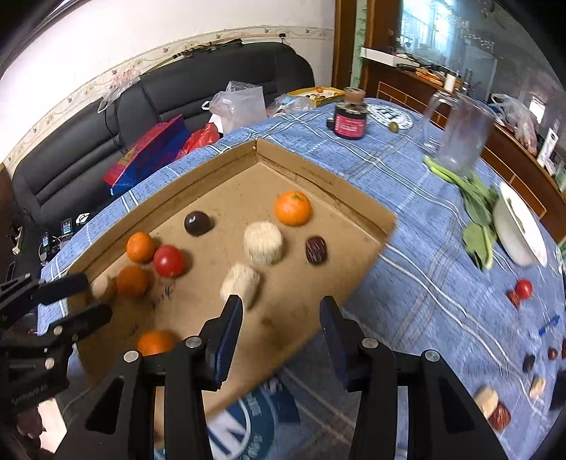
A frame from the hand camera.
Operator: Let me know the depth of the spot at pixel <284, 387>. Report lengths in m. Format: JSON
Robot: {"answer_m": 0.139}
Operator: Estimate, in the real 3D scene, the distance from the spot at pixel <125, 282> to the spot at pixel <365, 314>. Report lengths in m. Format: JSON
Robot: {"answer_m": 0.215}
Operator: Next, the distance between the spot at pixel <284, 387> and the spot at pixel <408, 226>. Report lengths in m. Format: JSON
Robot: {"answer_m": 0.209}
